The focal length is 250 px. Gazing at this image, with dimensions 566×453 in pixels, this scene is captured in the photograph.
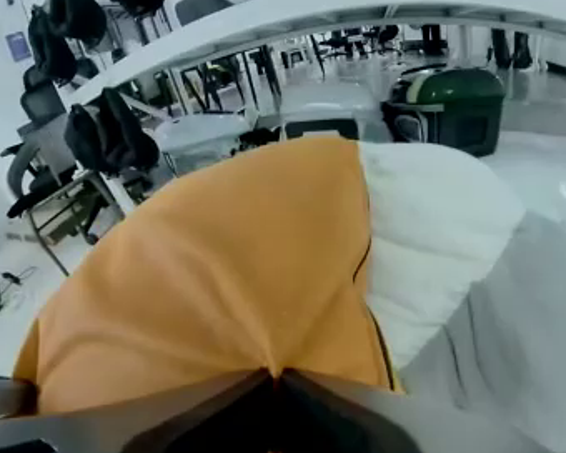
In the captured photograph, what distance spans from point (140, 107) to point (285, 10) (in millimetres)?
838

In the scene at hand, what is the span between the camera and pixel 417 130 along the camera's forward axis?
66.4cm

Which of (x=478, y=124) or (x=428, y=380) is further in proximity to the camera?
(x=478, y=124)

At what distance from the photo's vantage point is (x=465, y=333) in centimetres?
26.4

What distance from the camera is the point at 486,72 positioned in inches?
21.79

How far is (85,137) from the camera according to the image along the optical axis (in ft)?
2.021

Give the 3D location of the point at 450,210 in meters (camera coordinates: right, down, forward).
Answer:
(0.231, -0.024, 0.310)

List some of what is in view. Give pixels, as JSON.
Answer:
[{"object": "grey pillow", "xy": [560, 328]}, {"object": "orange pillow", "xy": [212, 270]}]

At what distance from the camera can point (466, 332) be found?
262 mm

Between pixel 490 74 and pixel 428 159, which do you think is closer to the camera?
pixel 428 159

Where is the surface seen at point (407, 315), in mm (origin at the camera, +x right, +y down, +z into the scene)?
(172, 121, 313)

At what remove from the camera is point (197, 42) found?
17.56 inches

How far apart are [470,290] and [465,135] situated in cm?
55.9

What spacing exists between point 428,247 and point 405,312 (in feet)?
0.313

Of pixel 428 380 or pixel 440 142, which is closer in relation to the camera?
pixel 428 380

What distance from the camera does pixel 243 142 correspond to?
1.043 metres

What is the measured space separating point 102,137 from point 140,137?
0.123m

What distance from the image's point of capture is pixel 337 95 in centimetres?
65.6
